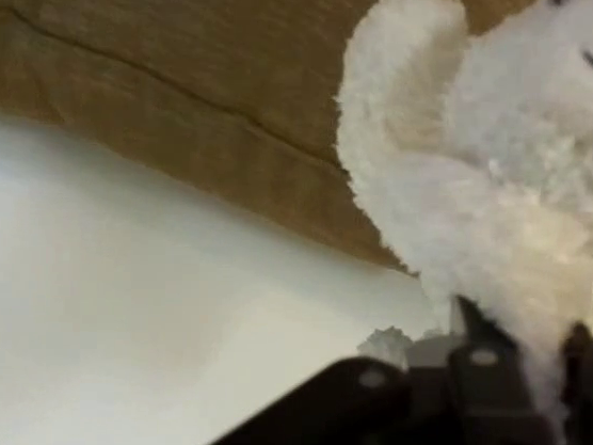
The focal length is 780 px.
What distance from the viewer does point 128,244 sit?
613mm

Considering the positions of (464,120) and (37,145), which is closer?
(464,120)

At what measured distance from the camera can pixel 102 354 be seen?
1.908 feet

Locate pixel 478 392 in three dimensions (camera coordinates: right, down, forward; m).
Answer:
(0.027, 0.025, 0.114)

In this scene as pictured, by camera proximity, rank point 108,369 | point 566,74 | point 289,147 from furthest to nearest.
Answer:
point 108,369 > point 289,147 > point 566,74

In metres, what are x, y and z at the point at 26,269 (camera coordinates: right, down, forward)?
(-0.202, 0.036, 0.605)

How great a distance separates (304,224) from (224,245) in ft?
0.36

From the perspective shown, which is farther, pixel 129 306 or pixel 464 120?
pixel 129 306

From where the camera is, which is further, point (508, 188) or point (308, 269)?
point (308, 269)

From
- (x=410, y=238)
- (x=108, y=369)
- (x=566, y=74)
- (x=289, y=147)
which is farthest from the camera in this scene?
(x=108, y=369)

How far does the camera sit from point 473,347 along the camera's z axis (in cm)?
12.8

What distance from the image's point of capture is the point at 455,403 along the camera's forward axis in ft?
0.36

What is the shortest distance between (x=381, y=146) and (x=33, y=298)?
0.49 meters

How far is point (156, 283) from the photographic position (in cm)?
60.1

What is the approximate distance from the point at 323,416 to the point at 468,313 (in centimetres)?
5.0

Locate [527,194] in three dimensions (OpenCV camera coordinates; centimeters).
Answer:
(4.5, -0.5, 14.8)

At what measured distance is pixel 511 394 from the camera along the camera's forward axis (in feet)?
0.37

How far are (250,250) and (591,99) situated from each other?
1.599ft

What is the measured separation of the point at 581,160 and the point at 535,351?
3.6 cm

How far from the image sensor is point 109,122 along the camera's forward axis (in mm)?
549

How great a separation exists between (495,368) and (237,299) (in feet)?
1.59

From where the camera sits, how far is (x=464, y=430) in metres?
0.10

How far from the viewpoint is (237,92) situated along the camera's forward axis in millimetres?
485
